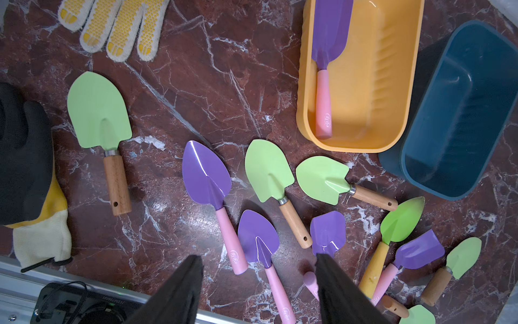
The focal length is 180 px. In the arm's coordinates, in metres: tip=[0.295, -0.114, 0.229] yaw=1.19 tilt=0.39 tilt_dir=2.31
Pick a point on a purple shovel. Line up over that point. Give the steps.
Purple shovel: pixel (207, 181)
Spot straight below the gripper: (235, 176)
Gap right in the image ~ -0.044 m
Gap up in the image ~ -0.005 m
Image right, in the arm's axes = (cos(yaw), sin(yaw)) = (cos(1.19), sin(1.19)) = (0.372, 0.928)
Image up, in the arm's axes = (-sin(yaw), cos(yaw)) = (-0.928, 0.372)
Move = gap right * image right + gap up * image up = -0.044 * (0.372, 0.928) + (-0.005) * (-0.928, 0.372) = (-0.012, -0.043) m
Goal = tip + move = (0.295, -0.114) + (-0.012, -0.043) = (0.283, -0.157) m
Length of the move = sqrt((-0.012)**2 + (-0.043)**2) = 0.045 m
Lined up to begin with (within 0.02 m)? 0.045 >= 0.02, so no
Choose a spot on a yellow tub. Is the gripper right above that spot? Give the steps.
Yellow tub: pixel (371, 73)
Spot straight below the gripper: (235, 176)
Gap right in the image ~ 0.239 m
Gap up in the image ~ 0.166 m
Image right, in the arm's axes = (cos(yaw), sin(yaw)) = (cos(1.19), sin(1.19)) = (0.372, 0.928)
Image up, in the arm's axes = (-sin(yaw), cos(yaw)) = (-0.928, 0.372)
Move = gap right * image right + gap up * image up = 0.239 * (0.372, 0.928) + 0.166 * (-0.928, 0.372) = (-0.065, 0.284) m
Goal = tip + move = (0.295, -0.114) + (-0.065, 0.284) = (0.230, 0.170) m
Length of the move = sqrt((-0.065)**2 + 0.284**2) = 0.291 m
Lined up (within 0.02 m)? 0.291 >= 0.02, so no
